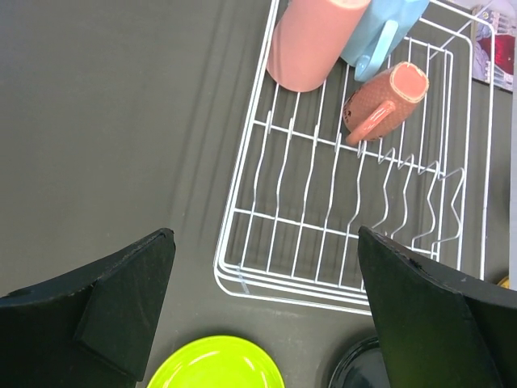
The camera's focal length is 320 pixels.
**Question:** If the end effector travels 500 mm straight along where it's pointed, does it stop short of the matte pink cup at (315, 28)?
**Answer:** No

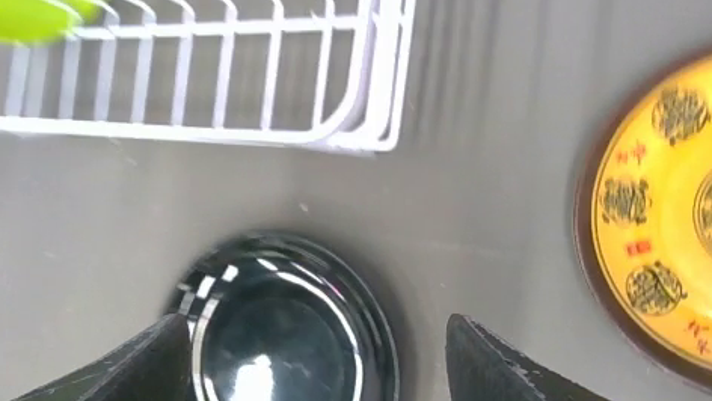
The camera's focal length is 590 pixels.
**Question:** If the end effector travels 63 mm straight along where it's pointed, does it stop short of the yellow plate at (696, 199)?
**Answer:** Yes

